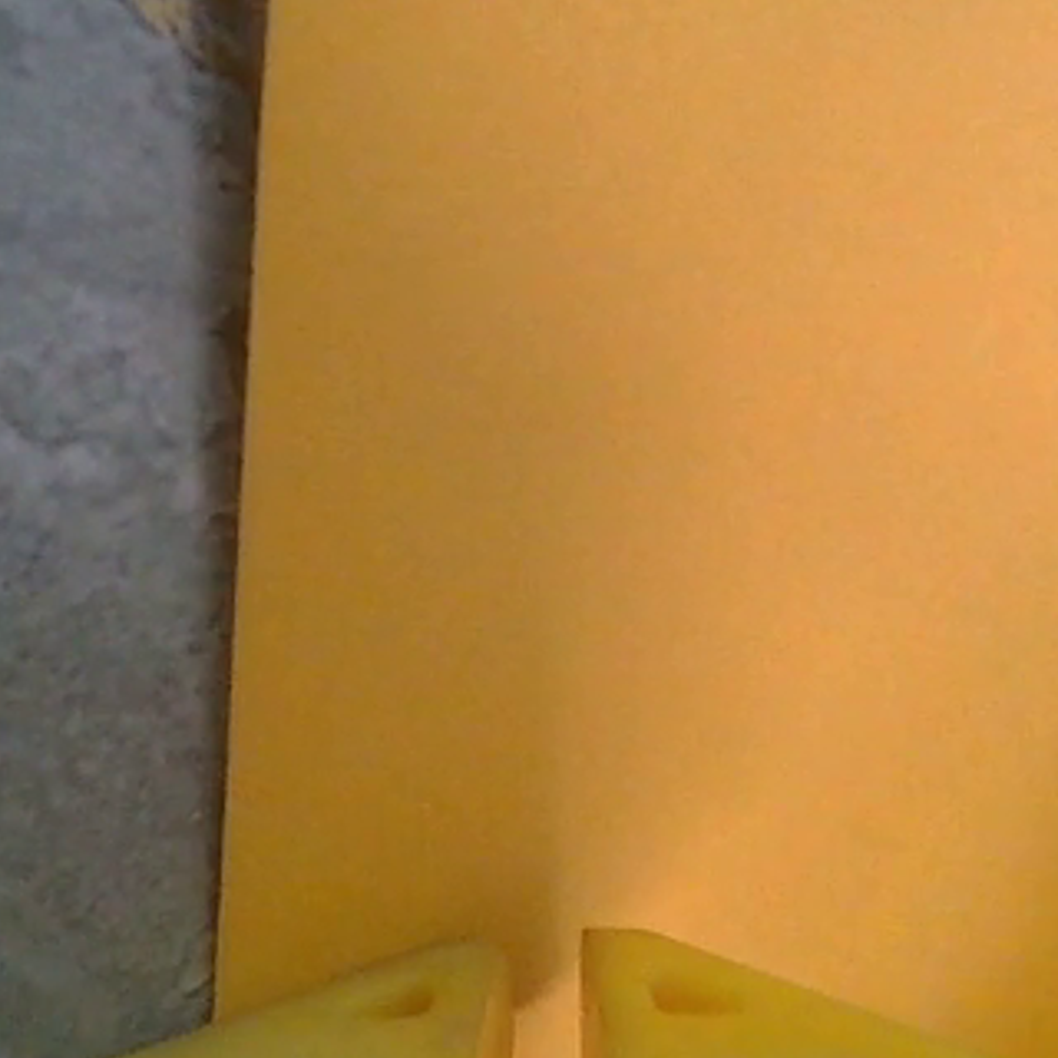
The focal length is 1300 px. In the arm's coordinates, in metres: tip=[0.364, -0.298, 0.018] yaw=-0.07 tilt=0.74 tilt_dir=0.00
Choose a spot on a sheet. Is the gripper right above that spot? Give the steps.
Sheet: pixel (712, 381)
Spot straight below the gripper: (512, 987)
Gap right in the picture ≈ 0.015 m
Gap up in the picture ≈ 0.043 m
Picture right, in the arm's axes = (cos(yaw), sin(yaw)) = (cos(-0.07), sin(-0.07)) = (0.998, -0.070)
Picture up, in the arm's axes = (-sin(yaw), cos(yaw)) = (0.070, 0.998)
Move = gap right * picture right + gap up * picture up = 0.015 * (0.998, -0.070) + 0.043 * (0.070, 0.998) = (0.018, 0.042) m
Goal = tip + move = (0.364, -0.298) + (0.018, 0.042) = (0.382, -0.256) m
Length of the move = sqrt(0.018^2 + 0.042^2) = 0.046 m
Lined up (within 0.02 m)? 0.046 >= 0.02, so no
